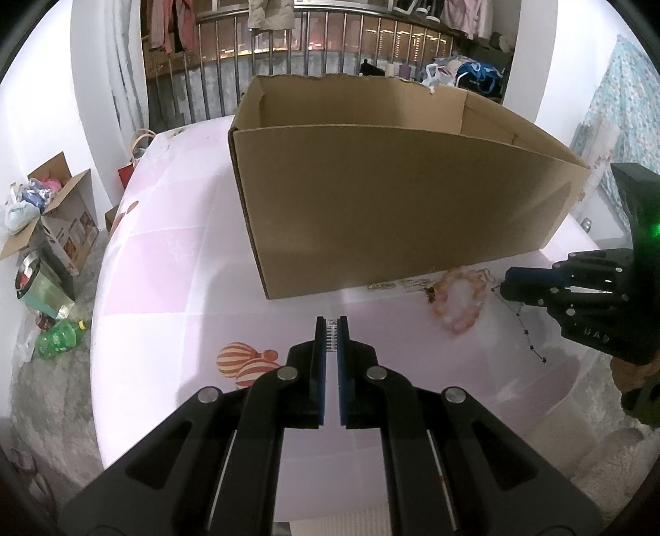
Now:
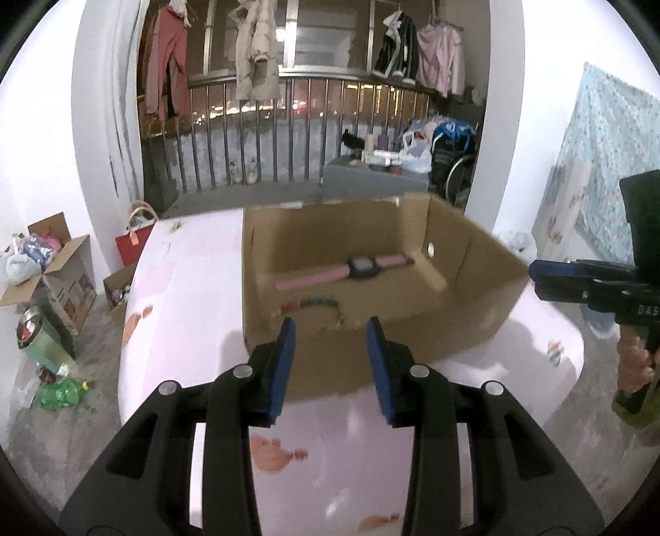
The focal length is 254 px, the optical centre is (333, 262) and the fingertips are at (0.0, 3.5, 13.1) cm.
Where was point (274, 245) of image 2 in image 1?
[289, 113]
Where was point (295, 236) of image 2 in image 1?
[314, 107]
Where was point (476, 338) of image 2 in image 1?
[521, 247]
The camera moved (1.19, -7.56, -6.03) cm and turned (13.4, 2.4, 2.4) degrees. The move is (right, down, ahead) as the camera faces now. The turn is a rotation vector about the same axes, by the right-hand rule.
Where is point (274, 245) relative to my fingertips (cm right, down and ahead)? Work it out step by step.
Match in image 1: (289, 113)
Lens distortion: too large to triangulate
Depth: about 34.7 cm
Right of the camera: about -8.3 cm
Down from the camera: about -2.4 cm
Offset = (right, down, depth) - fingertips = (-8.3, -2.4, 34.7) - (0.0, 3.5, 13.1) = (-8.3, -5.9, 21.6) cm
Between the fingers? no
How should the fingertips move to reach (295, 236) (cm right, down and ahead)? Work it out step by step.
Match in image 1: (314, 107)
Lens distortion: too large to triangulate
Depth: about 34.9 cm
Right of the camera = (x - centre x) * depth / focal length = (295 - 333) * 34.9 / 254 = -5.2 cm
Down from the camera = (y - centre y) * depth / focal length = (236 - 262) * 34.9 / 254 = -3.6 cm
Offset = (right, down, depth) - fingertips = (-5.2, -3.6, 34.9) - (0.0, 3.5, 13.1) = (-5.2, -7.1, 21.8) cm
Between the fingers? no
